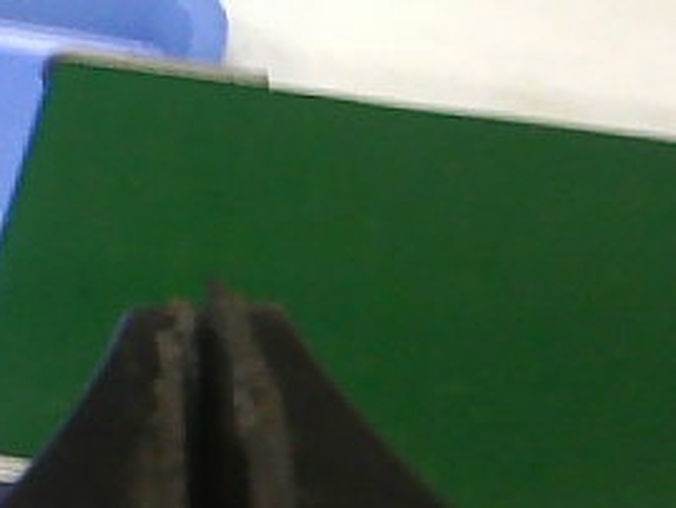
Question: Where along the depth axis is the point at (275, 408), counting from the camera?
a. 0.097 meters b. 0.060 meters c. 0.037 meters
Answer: a

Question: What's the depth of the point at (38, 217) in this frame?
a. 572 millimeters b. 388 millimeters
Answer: b

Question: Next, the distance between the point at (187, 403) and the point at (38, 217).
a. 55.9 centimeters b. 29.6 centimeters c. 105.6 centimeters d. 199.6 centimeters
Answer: b

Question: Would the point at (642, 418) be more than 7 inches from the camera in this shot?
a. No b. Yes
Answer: b

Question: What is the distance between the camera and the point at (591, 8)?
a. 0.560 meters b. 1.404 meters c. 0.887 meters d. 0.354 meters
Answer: a

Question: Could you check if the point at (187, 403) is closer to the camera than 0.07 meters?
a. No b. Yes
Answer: a

